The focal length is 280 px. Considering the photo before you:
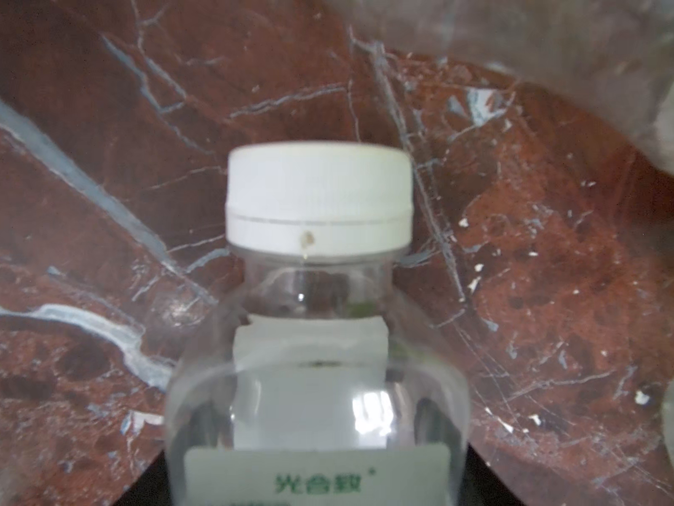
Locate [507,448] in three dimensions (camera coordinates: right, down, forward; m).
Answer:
(0.066, 0.072, 0.116)

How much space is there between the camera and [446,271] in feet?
0.320

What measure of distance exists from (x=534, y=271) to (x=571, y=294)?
0.055ft

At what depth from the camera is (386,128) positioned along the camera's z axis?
8.5cm

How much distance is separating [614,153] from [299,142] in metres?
0.099

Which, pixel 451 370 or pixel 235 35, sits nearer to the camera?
pixel 235 35

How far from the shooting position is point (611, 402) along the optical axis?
117 millimetres

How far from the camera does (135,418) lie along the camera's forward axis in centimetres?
9.5

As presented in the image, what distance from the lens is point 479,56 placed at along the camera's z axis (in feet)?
0.277

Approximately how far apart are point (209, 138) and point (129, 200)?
30mm

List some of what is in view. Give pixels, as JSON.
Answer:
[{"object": "bottle", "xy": [317, 350]}]

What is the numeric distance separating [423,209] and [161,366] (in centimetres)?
10.0

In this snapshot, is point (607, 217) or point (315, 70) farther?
point (607, 217)

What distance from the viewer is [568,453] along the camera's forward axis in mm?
121

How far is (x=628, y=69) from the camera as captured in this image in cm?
9.1

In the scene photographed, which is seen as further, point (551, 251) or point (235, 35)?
point (551, 251)

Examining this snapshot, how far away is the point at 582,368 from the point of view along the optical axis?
4.43 inches

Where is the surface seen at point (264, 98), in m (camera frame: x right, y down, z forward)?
(-0.021, -0.041, 0.080)
